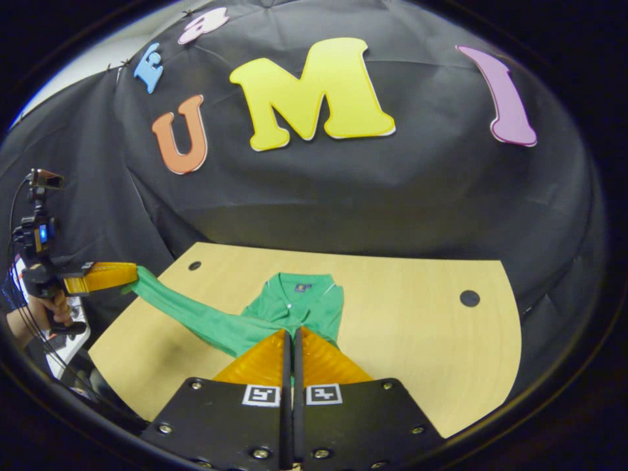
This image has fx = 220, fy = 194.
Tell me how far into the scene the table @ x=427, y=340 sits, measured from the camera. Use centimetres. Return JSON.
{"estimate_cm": 30.2}
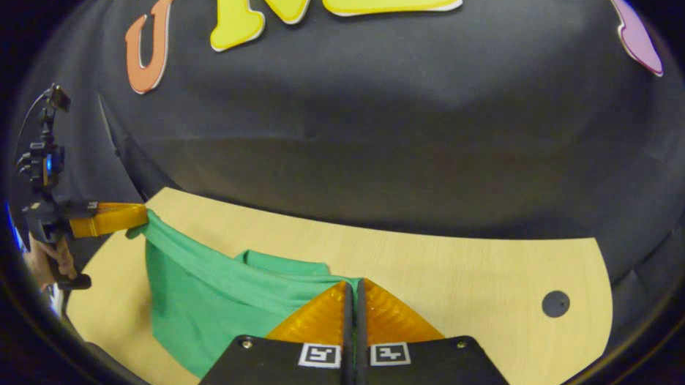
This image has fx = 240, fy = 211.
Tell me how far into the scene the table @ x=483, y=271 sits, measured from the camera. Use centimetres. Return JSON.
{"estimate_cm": 26.4}
